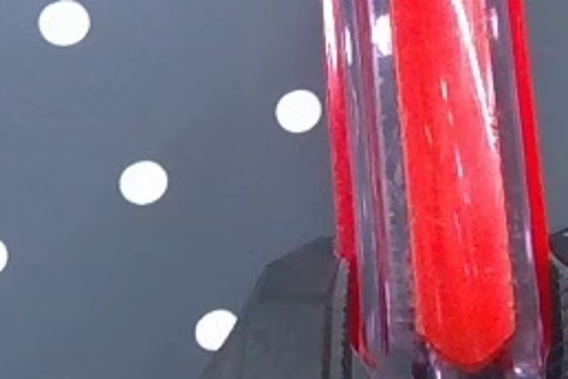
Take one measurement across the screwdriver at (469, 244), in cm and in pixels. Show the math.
True span ~ 2.2 cm
Opposite edges: (340, 255), (547, 239)
Apparent span = sqrt((547 - 340)**2 + (255 - 239)**2) = 208 px
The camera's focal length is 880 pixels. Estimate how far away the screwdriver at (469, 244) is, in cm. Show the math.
Depth = focal length * true span / apparent span = 880 * 2.2 / 208 = 9.3 cm
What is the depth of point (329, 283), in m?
0.09
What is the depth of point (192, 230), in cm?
13.0
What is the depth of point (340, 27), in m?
0.10
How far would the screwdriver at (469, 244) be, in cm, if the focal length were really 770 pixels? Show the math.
Depth = focal length * true span / apparent span = 770 * 2.2 / 208 = 8.1 cm
